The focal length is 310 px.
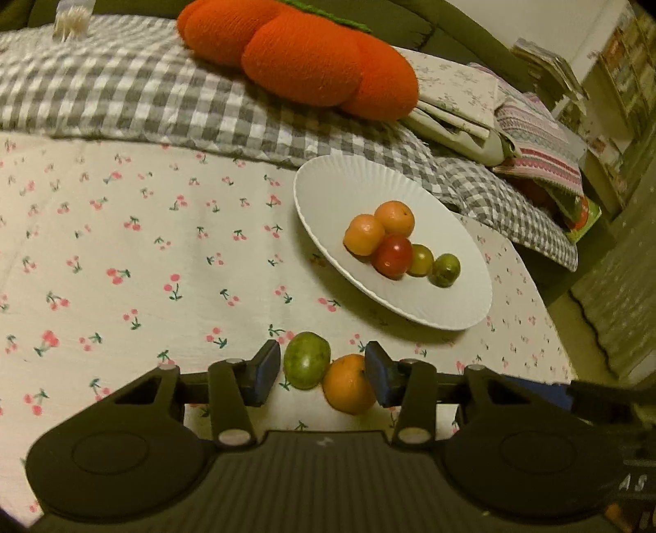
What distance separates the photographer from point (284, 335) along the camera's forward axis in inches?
7.56

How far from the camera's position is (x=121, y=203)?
19.5cm

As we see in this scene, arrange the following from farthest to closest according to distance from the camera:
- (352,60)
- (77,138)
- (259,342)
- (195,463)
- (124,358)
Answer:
(352,60), (77,138), (259,342), (124,358), (195,463)

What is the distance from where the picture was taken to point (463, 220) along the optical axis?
0.39 m

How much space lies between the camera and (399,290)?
25.0cm

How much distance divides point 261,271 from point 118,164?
0.17 meters

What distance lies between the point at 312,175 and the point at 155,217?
138 millimetres

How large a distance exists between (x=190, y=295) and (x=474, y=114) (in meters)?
0.58

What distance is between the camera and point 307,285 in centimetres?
22.5

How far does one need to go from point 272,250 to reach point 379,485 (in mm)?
200

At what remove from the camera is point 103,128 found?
8.39 inches

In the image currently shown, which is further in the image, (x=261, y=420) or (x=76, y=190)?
(x=76, y=190)

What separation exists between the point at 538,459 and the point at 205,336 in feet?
0.55

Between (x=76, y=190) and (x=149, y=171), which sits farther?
(x=149, y=171)

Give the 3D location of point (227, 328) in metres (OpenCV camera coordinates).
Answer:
(-0.058, 0.032, 0.176)

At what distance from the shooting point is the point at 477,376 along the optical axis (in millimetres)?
88

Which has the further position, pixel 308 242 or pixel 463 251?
pixel 463 251

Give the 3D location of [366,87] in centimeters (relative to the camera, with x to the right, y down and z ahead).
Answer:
(4.8, -21.0, 29.3)

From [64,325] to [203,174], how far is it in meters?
0.18

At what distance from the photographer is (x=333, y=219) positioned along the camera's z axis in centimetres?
26.5

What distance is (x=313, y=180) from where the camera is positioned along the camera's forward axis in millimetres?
261

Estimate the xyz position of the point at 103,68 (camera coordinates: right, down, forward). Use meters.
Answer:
(-0.236, -0.221, 0.203)

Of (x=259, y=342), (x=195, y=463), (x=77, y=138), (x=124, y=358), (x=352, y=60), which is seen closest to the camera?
(x=195, y=463)
